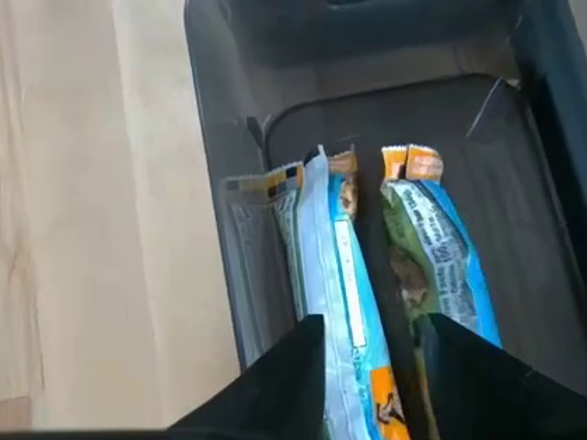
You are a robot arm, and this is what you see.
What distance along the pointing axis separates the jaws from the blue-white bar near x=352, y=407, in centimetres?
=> 2.8 cm
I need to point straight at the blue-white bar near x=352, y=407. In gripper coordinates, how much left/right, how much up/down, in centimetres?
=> 0.3 cm left, 4.5 cm down
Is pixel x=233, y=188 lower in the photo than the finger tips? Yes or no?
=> No
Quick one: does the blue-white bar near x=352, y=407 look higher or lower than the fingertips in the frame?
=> Lower
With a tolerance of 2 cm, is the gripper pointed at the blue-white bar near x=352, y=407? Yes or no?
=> No
